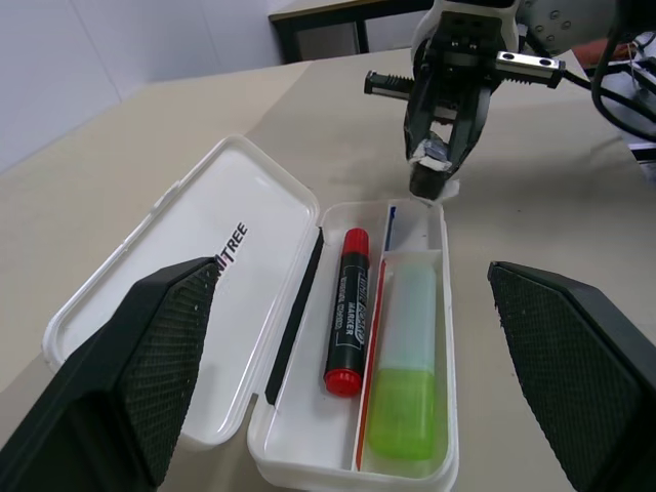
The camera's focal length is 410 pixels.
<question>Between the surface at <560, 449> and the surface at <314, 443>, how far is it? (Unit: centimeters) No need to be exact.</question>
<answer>14 centimeters</answer>
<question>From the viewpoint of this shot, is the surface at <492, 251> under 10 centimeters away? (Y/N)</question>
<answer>N</answer>
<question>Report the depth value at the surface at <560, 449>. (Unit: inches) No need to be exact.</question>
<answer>3 inches</answer>
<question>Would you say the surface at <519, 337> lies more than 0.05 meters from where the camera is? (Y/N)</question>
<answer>Y</answer>
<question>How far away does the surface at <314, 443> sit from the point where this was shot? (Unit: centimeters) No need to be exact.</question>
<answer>19 centimeters</answer>
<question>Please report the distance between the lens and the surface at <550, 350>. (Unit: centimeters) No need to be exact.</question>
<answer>8 centimeters</answer>
